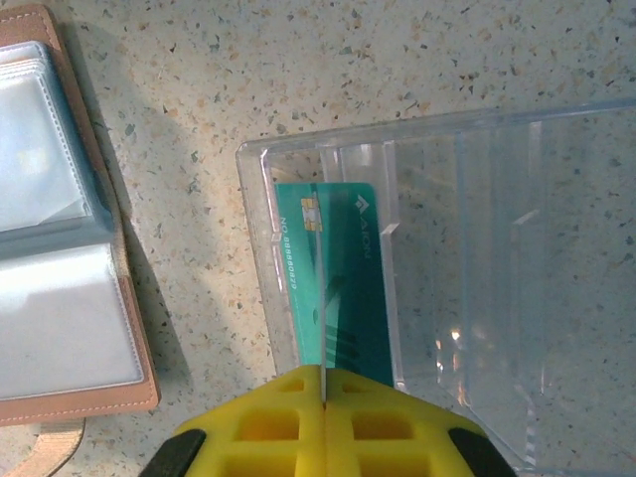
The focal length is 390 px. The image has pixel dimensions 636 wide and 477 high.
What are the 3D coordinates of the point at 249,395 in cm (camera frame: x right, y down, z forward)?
(-1.4, 3.0, 7.5)

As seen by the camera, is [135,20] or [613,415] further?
[613,415]

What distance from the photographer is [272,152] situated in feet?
0.482

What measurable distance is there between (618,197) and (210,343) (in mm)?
175

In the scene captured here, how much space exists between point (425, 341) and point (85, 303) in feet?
0.464

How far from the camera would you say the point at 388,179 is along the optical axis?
0.149 meters

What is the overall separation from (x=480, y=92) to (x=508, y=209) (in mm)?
45

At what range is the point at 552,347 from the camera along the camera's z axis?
0.165 meters

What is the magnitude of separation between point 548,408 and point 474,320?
57 mm

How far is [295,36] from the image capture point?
13.7 cm

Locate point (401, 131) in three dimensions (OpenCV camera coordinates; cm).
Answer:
(3.1, -4.1, 14.4)

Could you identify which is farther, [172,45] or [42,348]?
[42,348]

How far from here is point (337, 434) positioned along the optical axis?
6.1cm

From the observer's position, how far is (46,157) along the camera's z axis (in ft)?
0.450

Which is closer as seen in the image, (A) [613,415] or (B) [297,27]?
(B) [297,27]

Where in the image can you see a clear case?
(477,249)

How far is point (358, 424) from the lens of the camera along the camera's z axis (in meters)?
0.070

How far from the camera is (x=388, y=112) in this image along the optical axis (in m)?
0.142
